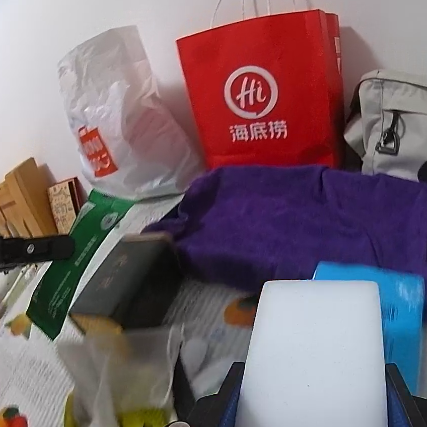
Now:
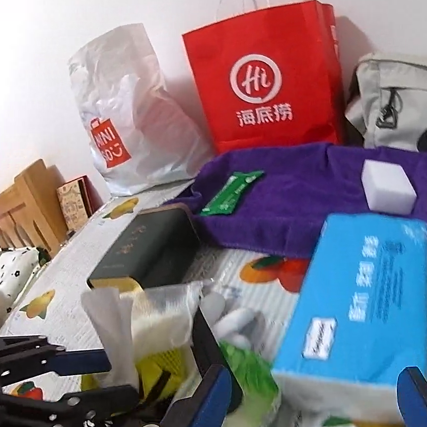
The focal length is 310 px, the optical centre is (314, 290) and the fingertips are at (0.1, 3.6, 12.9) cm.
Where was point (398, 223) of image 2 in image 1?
[391, 279]
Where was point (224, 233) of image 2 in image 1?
[209, 264]
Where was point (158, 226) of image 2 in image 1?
[139, 258]
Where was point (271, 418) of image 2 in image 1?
out of view
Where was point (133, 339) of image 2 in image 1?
[112, 391]
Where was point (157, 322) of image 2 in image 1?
[137, 373]
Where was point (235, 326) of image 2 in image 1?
[216, 379]
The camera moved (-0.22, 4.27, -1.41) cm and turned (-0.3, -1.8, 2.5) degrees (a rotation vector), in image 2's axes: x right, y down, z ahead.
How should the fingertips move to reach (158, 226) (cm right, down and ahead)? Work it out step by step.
In image 1: (139, 258)
Lens distortion: too large to triangulate
Estimated depth ≈ 29.1 cm
Right of the camera ≈ -16.4 cm
Down from the camera ≈ -6.8 cm
Offset = (right, down, depth) − fingertips = (-16.4, -6.8, 29.1) − (0.1, 3.6, 12.9) = (-16.5, -10.4, 16.2) cm
Between the fingers? no
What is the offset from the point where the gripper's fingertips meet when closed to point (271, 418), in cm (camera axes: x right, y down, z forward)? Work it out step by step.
In image 1: out of view, so can't triangulate
Estimated depth ≈ 18.4 cm
Right of the camera ≈ -2.8 cm
Down from the camera ≈ 8.1 cm
Offset = (right, down, depth) − fingertips = (-2.8, 8.1, 18.4) − (0.1, 3.6, 12.9) = (-2.9, 4.5, 5.5) cm
Between the fingers? no
